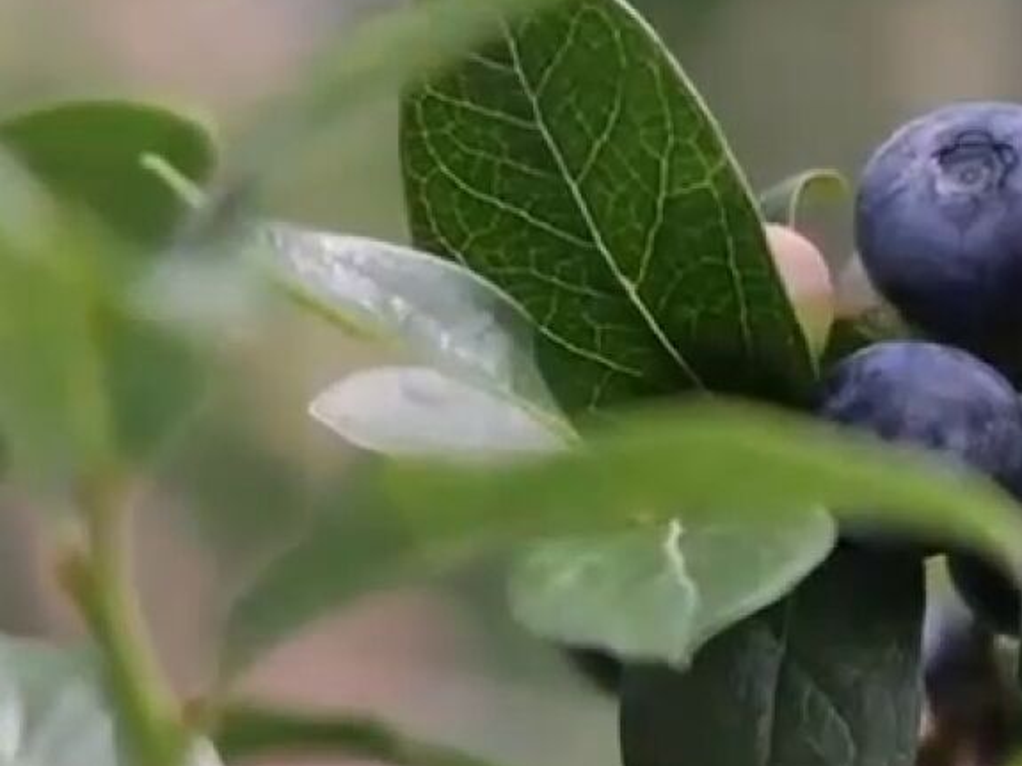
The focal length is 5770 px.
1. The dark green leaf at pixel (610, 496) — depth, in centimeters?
28.8
